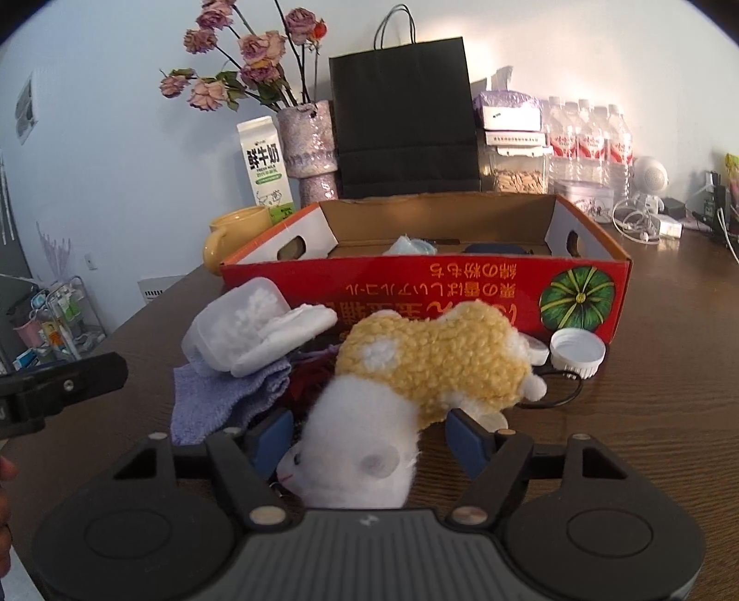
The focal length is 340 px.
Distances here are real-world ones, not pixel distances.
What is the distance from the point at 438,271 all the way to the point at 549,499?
0.610ft

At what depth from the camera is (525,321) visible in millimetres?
231

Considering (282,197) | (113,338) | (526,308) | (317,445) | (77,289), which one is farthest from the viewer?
(77,289)

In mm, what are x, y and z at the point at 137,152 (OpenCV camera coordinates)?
(-750, -584, 804)

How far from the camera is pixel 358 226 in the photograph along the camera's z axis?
45.9cm

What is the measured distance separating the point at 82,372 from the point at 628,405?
12.07 inches

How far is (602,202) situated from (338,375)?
0.566 m

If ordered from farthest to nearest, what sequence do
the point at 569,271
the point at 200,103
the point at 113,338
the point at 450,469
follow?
the point at 200,103
the point at 113,338
the point at 569,271
the point at 450,469

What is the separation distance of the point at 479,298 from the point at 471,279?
0.015 metres

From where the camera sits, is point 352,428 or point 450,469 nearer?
point 352,428

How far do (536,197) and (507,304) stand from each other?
9.24 inches

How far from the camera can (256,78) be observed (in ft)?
1.485

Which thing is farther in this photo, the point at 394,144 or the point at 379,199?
the point at 394,144

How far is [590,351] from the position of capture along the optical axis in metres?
0.199

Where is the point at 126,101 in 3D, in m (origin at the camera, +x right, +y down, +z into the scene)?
(-0.788, -0.750, 0.703)

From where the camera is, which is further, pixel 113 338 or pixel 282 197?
pixel 282 197

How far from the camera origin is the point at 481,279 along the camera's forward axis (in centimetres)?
22.2

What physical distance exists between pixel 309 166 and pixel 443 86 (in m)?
0.291

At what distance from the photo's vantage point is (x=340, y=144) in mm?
568

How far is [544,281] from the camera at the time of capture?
20.9 centimetres

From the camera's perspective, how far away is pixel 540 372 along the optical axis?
20.9cm

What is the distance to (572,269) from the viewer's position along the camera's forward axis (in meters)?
0.197

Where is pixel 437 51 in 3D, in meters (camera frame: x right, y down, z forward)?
(0.112, -0.469, 0.419)
